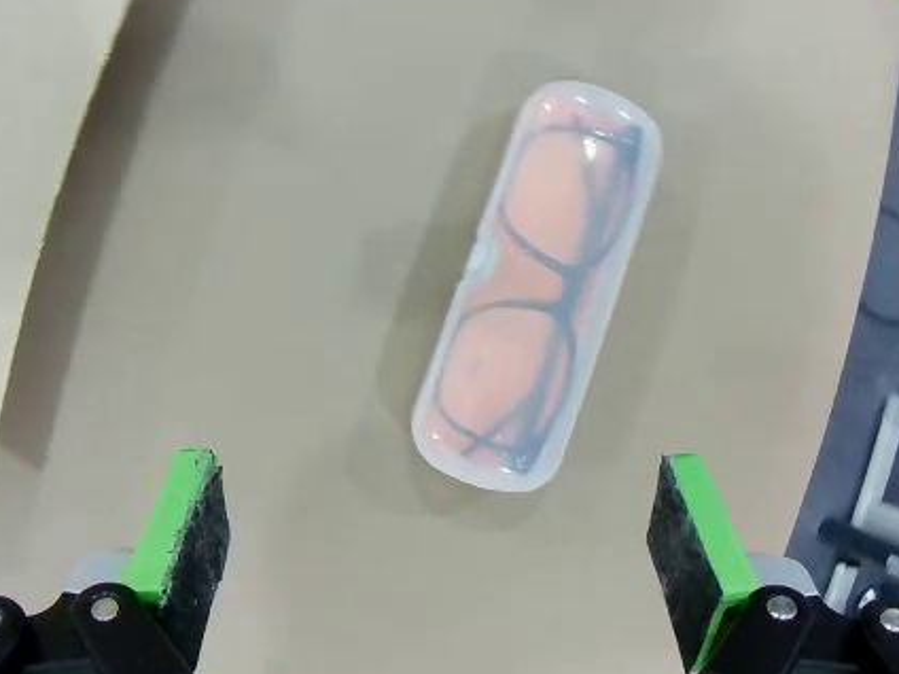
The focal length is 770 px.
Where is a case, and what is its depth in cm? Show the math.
Location: (539, 285)
Endpoints: (472, 483), (604, 89)
Apparent span = √((604 − 472)² + (483 − 89)²) = 416 px
Real span ≈ 17.5 cm
Depth = focal length × real span ÷ apparent span = 770 × 17.5 ÷ 416 = 32.4 cm
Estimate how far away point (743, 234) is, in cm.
34.2
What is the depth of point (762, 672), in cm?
7.8
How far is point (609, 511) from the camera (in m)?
0.324
